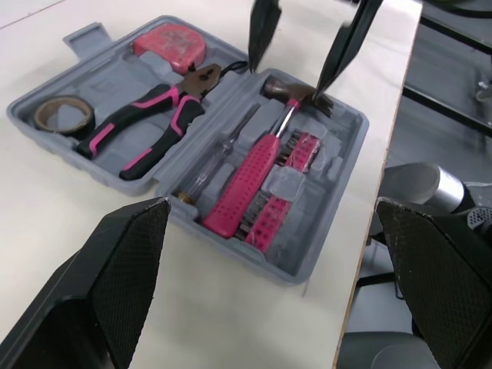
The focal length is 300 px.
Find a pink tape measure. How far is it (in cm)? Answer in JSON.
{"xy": [171, 54], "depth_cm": 29.1}
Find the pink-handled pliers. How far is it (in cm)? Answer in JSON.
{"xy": [159, 146], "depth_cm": 23.3}
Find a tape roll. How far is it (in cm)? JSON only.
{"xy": [62, 114], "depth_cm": 23.6}
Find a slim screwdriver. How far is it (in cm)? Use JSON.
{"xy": [223, 154], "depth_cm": 24.8}
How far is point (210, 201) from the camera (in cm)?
22.5
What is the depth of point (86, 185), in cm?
21.2
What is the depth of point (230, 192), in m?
0.22
